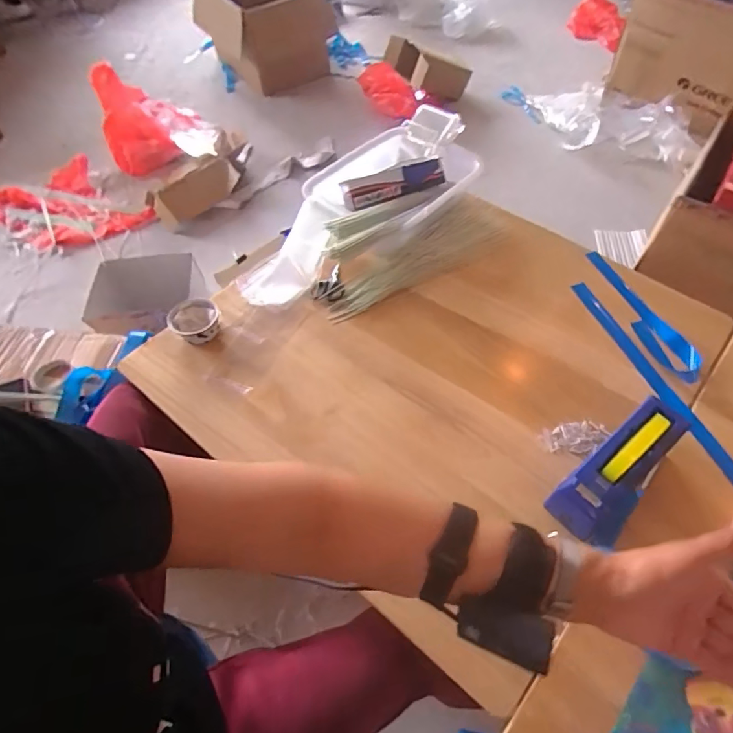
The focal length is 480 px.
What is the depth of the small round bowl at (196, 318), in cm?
83.7
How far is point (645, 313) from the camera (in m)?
0.874
